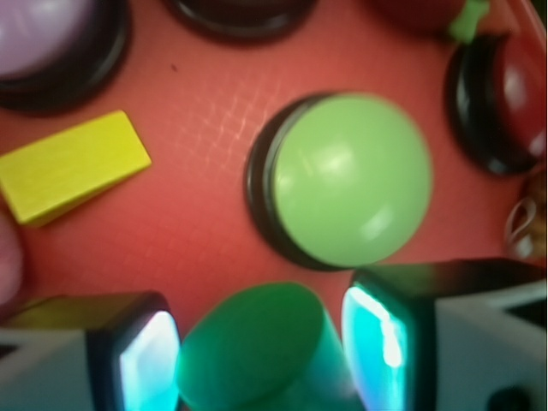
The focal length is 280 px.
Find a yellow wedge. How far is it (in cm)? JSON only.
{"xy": [73, 163], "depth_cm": 12.0}
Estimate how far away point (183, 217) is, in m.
0.143
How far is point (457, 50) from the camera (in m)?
0.147
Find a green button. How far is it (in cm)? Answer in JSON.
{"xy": [350, 175], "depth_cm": 11.2}
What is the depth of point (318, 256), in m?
0.117
